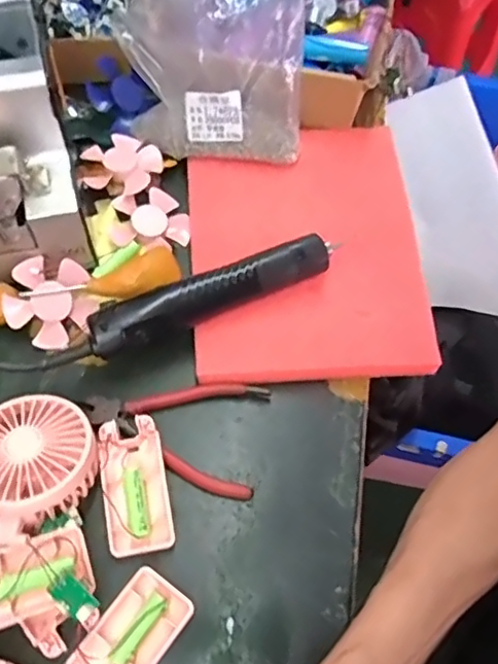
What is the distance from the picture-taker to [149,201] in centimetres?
53.7

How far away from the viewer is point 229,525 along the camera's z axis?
0.42 m

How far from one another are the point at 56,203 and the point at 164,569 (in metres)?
0.28

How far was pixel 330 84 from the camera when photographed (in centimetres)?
54.3

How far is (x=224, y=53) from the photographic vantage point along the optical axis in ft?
1.68

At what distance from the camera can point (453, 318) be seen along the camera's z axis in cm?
66.9

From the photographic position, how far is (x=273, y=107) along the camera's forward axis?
0.52 m

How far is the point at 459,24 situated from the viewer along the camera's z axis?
1.13 metres

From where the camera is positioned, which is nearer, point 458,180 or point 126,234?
point 126,234

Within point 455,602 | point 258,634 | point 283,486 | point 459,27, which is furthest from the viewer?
point 459,27

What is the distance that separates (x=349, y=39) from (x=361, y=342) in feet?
0.94

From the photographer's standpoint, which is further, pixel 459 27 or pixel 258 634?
pixel 459 27

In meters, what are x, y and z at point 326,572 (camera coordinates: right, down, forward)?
(0.055, 0.171, 0.403)

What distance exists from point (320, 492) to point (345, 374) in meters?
0.10

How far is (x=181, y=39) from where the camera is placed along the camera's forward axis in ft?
1.78

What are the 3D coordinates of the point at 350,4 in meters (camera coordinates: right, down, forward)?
(0.094, -0.304, 0.579)

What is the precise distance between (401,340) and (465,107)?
0.45 m

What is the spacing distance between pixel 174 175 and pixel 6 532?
34.8 cm

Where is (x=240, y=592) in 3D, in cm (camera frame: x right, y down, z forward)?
(-0.6, 18.2, 39.3)

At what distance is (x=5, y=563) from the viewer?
358mm

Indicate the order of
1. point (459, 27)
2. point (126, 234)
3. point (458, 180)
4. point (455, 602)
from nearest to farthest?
point (455, 602), point (126, 234), point (458, 180), point (459, 27)

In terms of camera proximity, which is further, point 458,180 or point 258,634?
point 458,180

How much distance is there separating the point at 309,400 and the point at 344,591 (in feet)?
0.48
